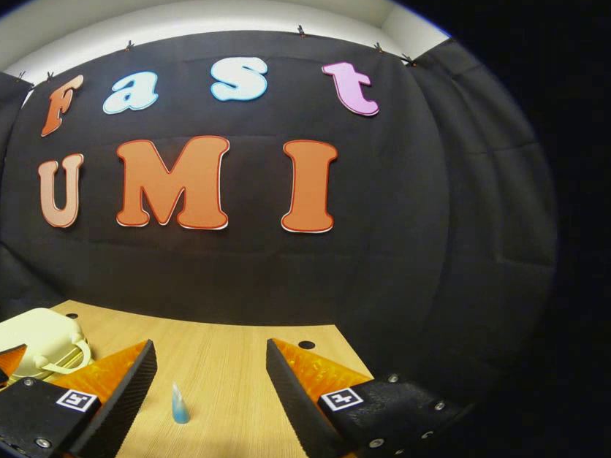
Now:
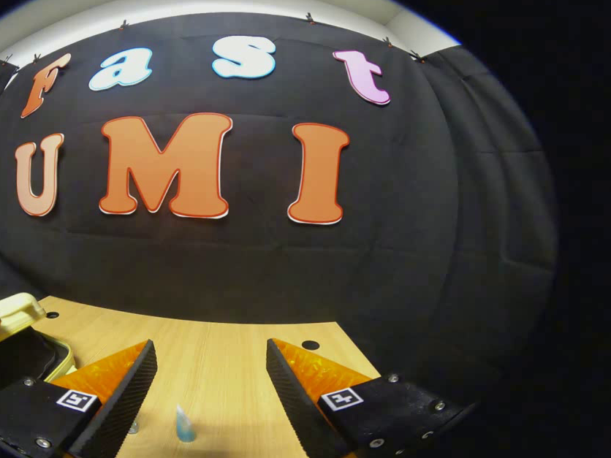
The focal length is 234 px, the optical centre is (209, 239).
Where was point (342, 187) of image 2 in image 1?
[331, 198]
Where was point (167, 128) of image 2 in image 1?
[173, 150]
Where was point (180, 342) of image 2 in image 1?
[185, 343]
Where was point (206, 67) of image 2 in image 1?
[205, 91]
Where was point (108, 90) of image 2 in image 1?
[120, 114]
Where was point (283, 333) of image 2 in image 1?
[283, 334]
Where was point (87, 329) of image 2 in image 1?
[101, 330]
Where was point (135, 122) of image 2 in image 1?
[146, 145]
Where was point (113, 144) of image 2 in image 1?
[127, 165]
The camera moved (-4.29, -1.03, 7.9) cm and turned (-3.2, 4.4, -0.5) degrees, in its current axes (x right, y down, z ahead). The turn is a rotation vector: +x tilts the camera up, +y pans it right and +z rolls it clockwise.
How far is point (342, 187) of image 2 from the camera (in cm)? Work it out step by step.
Same point in image 1: (331, 198)
Lens distortion: too large to triangulate
Depth by eye ≈ 51.9 cm
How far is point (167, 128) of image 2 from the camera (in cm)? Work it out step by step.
Same point in image 1: (173, 150)
Lens distortion: too large to triangulate
Depth by eye ≈ 53.4 cm
